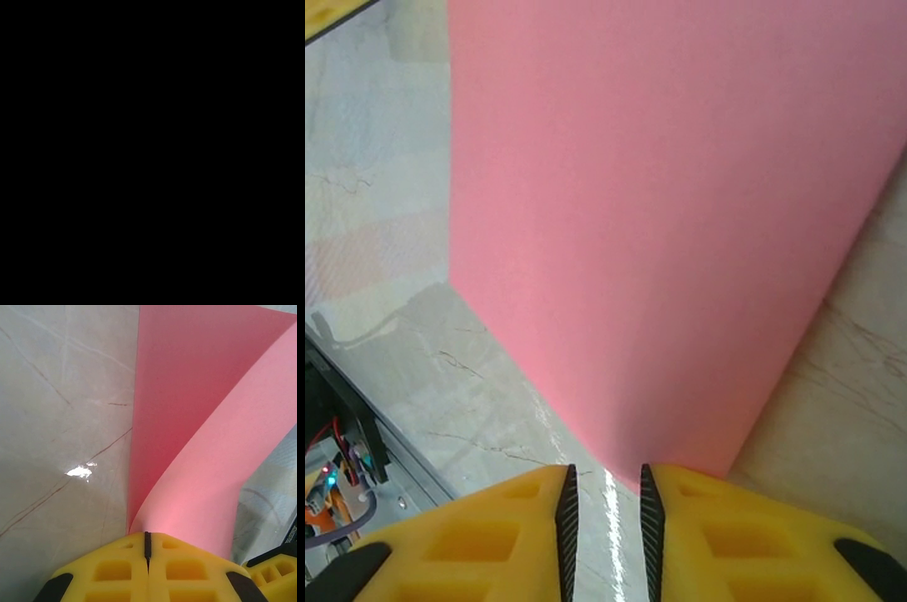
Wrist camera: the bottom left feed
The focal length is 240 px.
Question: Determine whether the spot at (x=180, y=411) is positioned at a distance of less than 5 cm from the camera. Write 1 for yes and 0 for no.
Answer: 0

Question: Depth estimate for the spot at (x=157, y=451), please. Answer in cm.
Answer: 8.4 cm

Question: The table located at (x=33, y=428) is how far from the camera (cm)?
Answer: 5.4 cm

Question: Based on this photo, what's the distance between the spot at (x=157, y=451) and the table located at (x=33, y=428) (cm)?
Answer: 4.2 cm

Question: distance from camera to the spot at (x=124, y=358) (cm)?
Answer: 6.7 cm

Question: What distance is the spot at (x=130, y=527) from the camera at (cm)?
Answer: 8.7 cm

